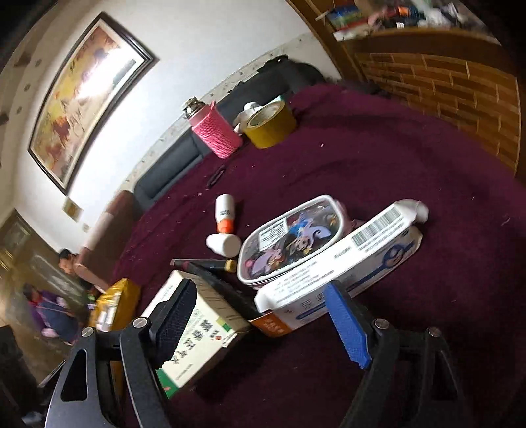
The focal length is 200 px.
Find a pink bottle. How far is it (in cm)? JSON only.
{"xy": [217, 132], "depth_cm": 45.1}
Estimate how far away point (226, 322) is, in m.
0.128
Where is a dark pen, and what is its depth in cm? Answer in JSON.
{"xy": [204, 263], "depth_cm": 23.3}
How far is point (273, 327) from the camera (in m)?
0.137
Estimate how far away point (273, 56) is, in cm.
119.3
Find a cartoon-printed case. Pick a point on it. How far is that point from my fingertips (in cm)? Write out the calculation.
Where the fingertips would meet: pixel (261, 282), depth ≈ 12.9 cm
Cartoon-printed case: pixel (289, 240), depth ≈ 15.5 cm
Ahead = object depth - fingertip depth = 15.5 - 12.9 = 2.6 cm
Right of the fingertips ≈ 2.2 cm
Down from the fingertips ≈ -2.6 cm
Straight-line distance = √(ahead² + right² + down²) = √(2.6² + 2.2² + (-2.6)²) = 4.3 cm
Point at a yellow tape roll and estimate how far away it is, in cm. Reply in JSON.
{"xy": [270, 125], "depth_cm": 35.0}
